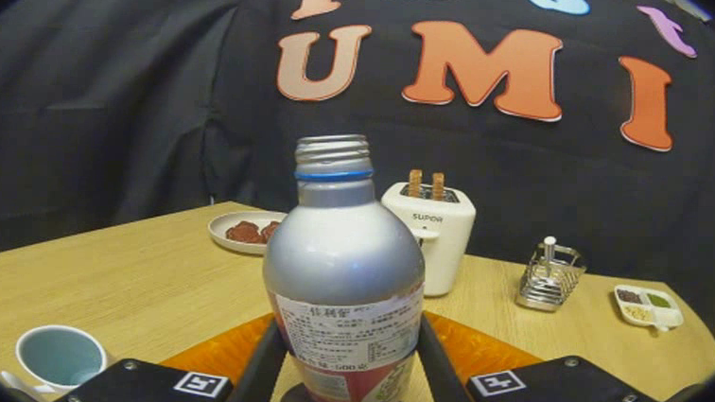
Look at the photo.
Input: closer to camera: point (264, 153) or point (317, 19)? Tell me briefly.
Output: Looks like point (317, 19).
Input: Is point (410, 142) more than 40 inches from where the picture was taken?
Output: No
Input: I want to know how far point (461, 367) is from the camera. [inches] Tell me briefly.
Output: The depth is 3.5 inches.
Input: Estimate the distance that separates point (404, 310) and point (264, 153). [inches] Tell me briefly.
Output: Estimated: 36.1 inches.
